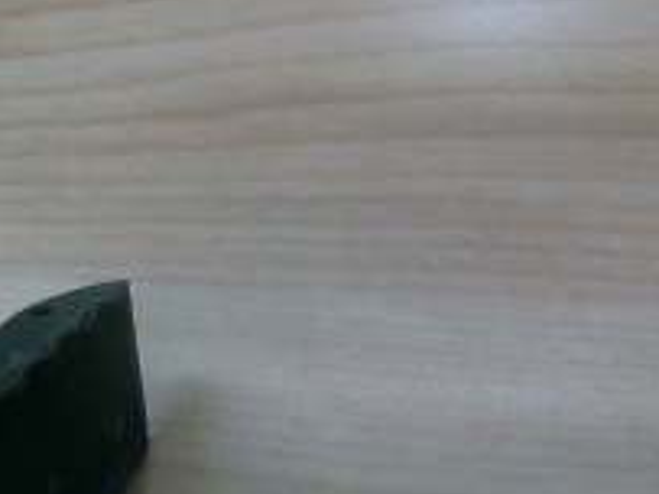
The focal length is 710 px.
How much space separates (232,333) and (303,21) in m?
0.065

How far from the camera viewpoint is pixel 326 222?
11.6cm

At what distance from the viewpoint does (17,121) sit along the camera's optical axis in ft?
0.435

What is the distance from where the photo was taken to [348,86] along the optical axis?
0.130m

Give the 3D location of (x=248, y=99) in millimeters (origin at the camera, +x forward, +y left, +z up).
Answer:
(130, 14, 27)

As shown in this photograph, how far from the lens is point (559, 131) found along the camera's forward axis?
121 millimetres

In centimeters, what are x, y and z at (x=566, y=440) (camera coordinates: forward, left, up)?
(9.5, -3.3, -2.7)

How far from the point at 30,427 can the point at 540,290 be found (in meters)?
0.072

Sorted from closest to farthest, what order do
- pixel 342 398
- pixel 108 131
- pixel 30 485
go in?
pixel 30 485, pixel 342 398, pixel 108 131

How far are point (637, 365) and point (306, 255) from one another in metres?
0.054

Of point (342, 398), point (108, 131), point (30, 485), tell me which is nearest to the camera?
point (30, 485)

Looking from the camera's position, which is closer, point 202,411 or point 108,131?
point 202,411

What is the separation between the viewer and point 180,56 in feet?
0.449

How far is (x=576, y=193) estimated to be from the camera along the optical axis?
0.114m

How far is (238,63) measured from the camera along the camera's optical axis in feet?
0.443

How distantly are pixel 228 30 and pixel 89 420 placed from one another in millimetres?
86

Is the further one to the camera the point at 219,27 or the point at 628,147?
the point at 219,27

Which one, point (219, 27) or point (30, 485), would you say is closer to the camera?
point (30, 485)

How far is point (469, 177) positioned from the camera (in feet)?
0.387

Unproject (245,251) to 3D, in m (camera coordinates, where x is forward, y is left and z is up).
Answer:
(0.115, 0.013, -0.001)

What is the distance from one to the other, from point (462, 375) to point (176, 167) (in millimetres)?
60

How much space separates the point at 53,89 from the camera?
0.446 ft
